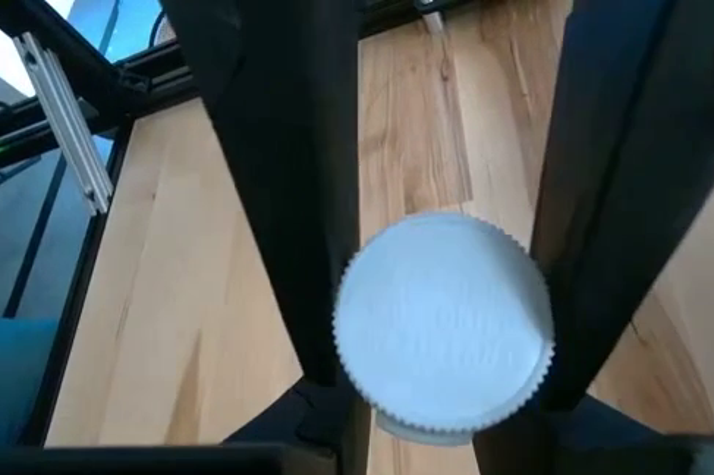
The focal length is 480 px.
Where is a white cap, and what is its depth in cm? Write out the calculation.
Pixel: (443, 315)
Endpoints: (386, 229), (502, 419)
Span in pixels = √((502 - 386)² + (419 - 229)²) = 223 px
Actual span ≈ 2.8 cm
Distance = focal length × actual span / span in pixels = 480 × 2.8 / 223 = 6.0 cm
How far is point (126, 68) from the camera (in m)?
0.471
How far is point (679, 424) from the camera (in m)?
0.203
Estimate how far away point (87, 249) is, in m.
0.405
